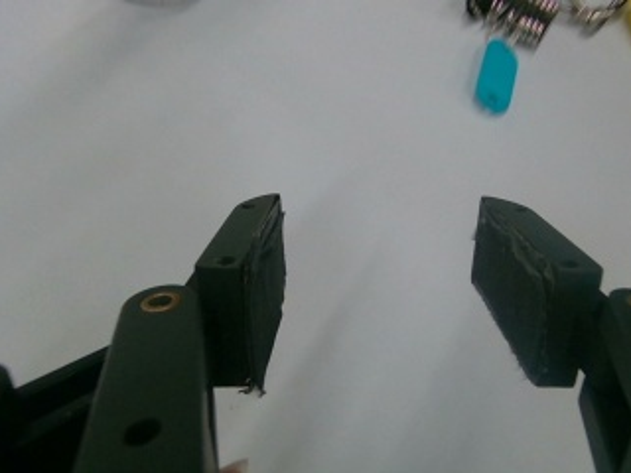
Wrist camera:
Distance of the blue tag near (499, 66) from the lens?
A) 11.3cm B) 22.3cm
B)
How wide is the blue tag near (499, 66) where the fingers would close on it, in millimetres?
19mm
